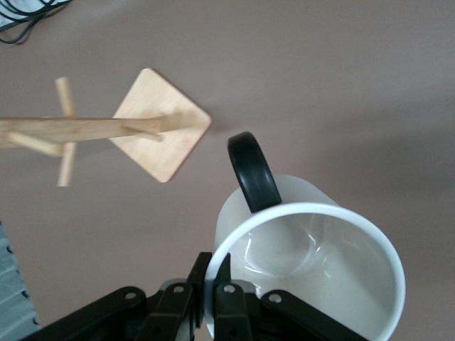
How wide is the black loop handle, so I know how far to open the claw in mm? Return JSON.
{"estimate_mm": 15}
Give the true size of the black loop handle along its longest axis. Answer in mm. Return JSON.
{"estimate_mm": 37}
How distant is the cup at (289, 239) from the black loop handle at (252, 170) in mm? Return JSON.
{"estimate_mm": 99}
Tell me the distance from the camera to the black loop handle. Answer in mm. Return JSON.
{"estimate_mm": 124}
